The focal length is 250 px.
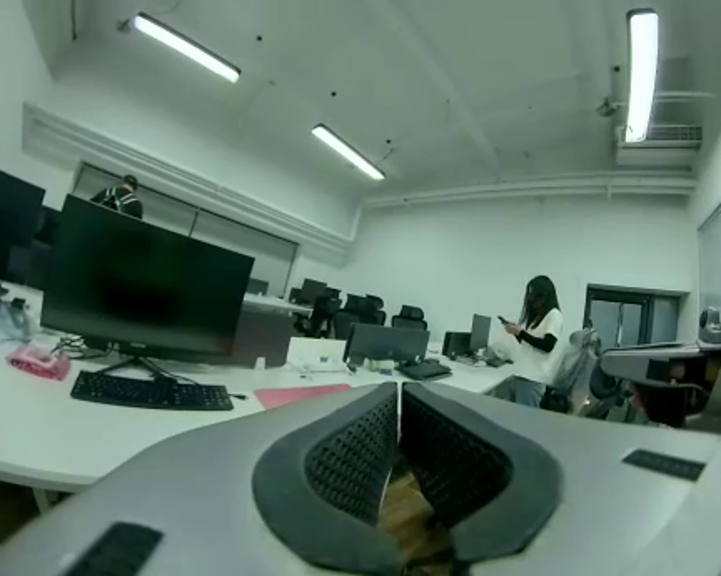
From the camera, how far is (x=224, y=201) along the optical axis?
133.15 inches

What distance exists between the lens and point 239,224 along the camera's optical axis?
3.785 m

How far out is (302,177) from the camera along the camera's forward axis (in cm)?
398.5

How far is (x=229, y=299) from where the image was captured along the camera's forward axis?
83.4cm

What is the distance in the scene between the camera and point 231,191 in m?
2.993

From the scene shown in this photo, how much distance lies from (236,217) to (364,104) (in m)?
2.494

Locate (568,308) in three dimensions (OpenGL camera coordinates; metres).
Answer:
(2.324, -0.287, -2.296)

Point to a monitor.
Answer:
[147,284]

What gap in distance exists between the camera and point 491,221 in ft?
10.041

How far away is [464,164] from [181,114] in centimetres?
413.9

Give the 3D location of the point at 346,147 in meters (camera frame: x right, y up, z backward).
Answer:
(-0.203, 1.654, -2.728)

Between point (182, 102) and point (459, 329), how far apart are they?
486.2cm

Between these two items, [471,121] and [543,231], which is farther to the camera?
[543,231]

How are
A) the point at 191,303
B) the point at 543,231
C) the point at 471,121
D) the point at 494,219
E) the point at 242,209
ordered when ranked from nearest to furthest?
1. the point at 191,303
2. the point at 471,121
3. the point at 543,231
4. the point at 494,219
5. the point at 242,209

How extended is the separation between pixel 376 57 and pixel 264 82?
4.954 ft

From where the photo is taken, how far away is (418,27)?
1.468 m

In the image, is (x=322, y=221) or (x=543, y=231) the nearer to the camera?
(x=543, y=231)

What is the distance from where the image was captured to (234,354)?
3.263 feet
